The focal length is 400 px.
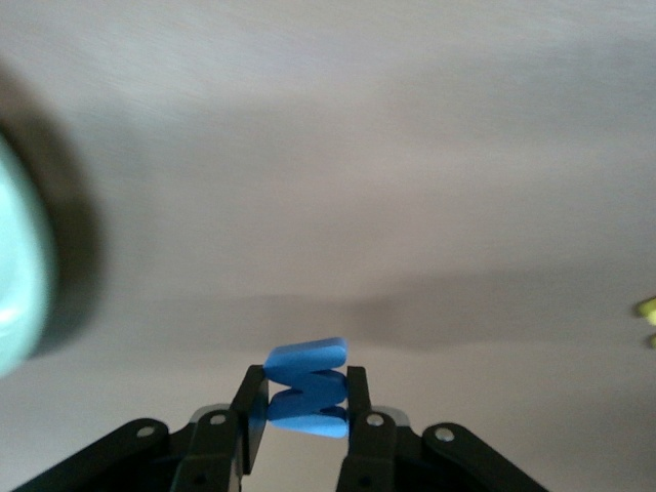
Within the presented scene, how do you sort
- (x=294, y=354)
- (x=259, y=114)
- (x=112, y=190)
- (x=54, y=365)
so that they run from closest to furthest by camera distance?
1. (x=294, y=354)
2. (x=259, y=114)
3. (x=112, y=190)
4. (x=54, y=365)

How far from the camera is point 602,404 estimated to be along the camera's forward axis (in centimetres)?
20.8

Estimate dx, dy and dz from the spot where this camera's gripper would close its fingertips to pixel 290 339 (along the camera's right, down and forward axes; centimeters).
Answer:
(-1.2, -1.3, 5.3)

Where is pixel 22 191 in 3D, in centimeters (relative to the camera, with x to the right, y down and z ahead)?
(-13.7, -2.6, 17.5)

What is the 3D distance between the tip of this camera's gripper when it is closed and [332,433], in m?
0.017

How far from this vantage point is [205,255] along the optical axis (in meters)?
0.203

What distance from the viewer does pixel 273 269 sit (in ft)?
0.659

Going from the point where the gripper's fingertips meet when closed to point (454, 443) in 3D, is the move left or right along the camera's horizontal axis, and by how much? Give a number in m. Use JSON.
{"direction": "right", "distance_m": 0.043}

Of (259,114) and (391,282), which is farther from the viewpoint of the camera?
(391,282)

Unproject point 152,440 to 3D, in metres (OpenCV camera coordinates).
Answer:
(-0.048, 0.051, 0.105)

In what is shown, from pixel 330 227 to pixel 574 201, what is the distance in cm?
10.7

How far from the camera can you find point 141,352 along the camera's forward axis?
0.234 meters

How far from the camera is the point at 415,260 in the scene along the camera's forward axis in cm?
18.9

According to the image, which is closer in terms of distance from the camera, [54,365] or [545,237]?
[545,237]

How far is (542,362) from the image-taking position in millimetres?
202

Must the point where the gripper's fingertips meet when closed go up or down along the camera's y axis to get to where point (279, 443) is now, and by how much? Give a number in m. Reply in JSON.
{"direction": "down", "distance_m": 0.060}

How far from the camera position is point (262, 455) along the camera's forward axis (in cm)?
25.6

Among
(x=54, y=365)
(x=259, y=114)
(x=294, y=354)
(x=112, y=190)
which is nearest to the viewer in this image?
(x=294, y=354)

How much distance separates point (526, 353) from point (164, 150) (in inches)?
8.01

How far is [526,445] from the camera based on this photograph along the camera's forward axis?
225mm

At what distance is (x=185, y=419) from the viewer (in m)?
0.253

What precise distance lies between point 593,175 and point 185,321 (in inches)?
8.33

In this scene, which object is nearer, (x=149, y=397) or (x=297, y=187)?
(x=297, y=187)

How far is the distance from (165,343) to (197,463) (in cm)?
15.4

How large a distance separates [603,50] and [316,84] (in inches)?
4.29

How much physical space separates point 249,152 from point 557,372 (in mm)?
189

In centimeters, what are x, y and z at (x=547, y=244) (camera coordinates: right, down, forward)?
(9.8, -0.3, 17.8)
